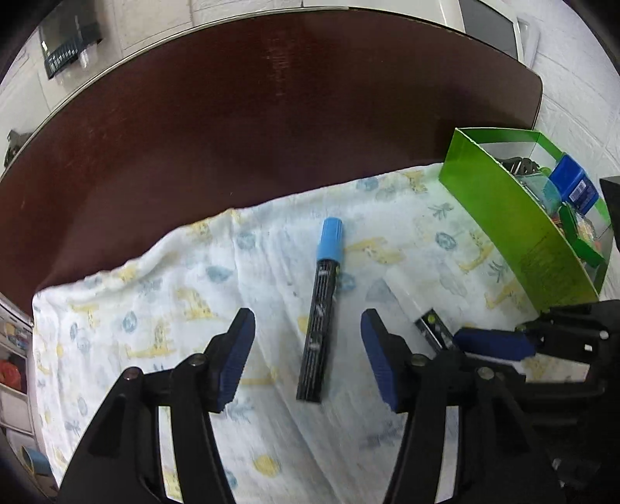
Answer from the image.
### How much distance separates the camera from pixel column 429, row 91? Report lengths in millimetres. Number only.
121

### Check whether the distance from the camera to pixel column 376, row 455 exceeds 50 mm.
yep

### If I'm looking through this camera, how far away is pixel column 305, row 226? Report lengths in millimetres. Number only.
168

